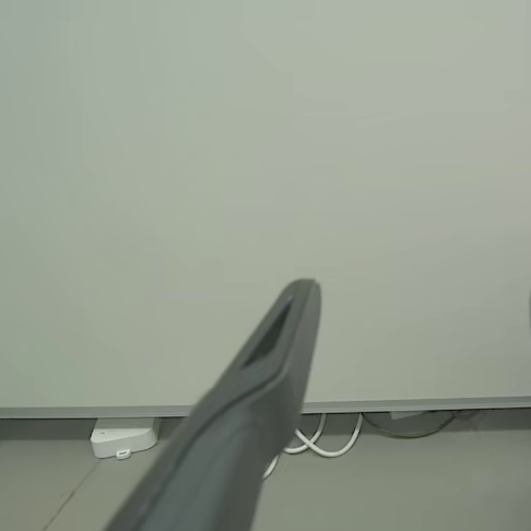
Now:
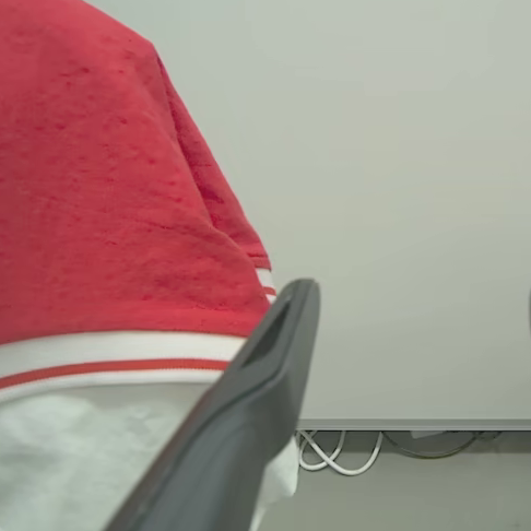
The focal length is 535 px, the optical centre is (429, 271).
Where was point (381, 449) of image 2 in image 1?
[361, 430]
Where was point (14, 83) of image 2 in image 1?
moved
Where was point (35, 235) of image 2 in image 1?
moved
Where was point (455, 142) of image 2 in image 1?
[424, 123]
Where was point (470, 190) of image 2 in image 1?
[441, 171]
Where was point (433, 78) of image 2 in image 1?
[401, 58]
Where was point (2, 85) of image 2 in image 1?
moved
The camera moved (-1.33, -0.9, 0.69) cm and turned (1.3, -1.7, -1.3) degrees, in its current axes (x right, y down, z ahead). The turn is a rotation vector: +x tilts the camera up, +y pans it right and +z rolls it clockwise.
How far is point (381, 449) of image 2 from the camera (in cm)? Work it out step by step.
In image 1: (361, 430)
Lens distortion: small
Corrected for the turn = (361, 430) rotated by (-1.3, 1.7, 1.3) degrees = (373, 441)
Parallax in x = 373 - 381 = -8 px, too small to triangulate
Depth ≈ 85.3 cm
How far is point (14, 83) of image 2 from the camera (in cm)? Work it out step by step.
In image 1: it moved, so can't triangulate
Depth ≈ 15.5 cm
